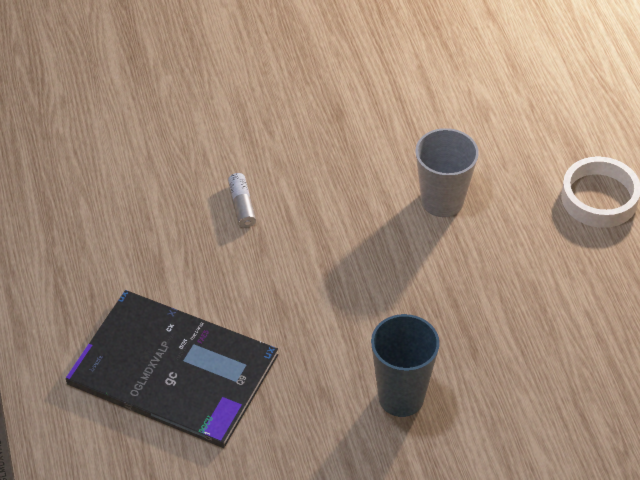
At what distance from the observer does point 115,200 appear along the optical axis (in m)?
1.867

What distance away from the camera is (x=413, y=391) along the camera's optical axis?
1.628 m

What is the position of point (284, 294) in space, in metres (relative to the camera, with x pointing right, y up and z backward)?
(-0.041, -0.063, -1.778)

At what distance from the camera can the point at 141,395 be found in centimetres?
167.8

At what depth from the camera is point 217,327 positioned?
68.28 inches

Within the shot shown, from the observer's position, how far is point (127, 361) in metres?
1.706

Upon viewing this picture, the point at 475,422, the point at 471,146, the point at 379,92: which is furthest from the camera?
the point at 379,92

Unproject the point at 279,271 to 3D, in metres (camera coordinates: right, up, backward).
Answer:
(-0.047, -0.037, -1.799)

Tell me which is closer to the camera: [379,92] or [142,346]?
[142,346]

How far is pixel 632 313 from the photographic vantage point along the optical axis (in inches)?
69.31

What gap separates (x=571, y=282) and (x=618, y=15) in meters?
0.458

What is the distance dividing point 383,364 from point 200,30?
2.133 feet

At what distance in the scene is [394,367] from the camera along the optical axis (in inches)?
62.51

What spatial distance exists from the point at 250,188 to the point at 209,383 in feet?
0.959

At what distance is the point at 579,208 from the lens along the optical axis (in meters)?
1.829

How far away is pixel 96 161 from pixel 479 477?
2.056ft

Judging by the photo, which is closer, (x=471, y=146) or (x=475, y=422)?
(x=475, y=422)
